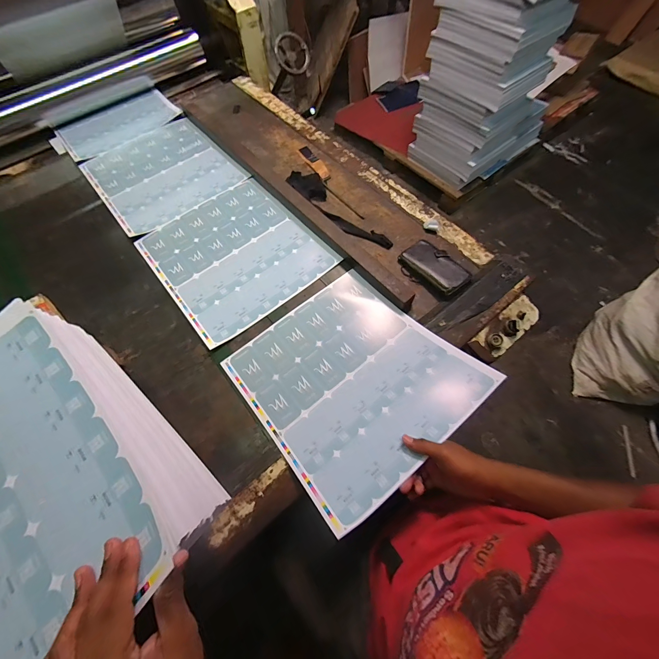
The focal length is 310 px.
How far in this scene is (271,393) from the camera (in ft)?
1.953

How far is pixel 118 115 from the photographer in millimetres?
1031

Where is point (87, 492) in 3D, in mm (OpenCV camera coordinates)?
(-232, 157, 294)

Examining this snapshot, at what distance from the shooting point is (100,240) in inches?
31.12

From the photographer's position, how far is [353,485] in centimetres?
46.5

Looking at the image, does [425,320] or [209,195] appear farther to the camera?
[209,195]

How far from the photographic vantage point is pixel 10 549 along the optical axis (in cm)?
28.1

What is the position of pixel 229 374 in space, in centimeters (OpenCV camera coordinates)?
(-20.1, 9.0, 61.7)

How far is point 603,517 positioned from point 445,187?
1860 millimetres

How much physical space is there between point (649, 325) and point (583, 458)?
1.825 ft

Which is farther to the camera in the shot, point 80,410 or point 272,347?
point 272,347

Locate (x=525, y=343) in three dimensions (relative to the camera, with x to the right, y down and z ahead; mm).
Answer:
(902, 64, 1415)

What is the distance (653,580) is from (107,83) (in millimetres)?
1643

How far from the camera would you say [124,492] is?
0.961 ft

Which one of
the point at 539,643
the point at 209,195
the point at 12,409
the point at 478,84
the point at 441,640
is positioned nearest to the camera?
the point at 539,643

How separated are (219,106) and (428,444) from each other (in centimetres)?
117.9

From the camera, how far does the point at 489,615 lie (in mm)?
281

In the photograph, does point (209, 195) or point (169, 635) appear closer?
point (169, 635)

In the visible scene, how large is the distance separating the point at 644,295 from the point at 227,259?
4.857 feet

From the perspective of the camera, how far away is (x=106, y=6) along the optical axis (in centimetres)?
88.1

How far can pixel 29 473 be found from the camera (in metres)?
0.306

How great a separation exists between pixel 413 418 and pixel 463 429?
0.924m

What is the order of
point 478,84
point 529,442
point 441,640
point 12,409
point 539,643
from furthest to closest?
1. point 478,84
2. point 529,442
3. point 12,409
4. point 441,640
5. point 539,643
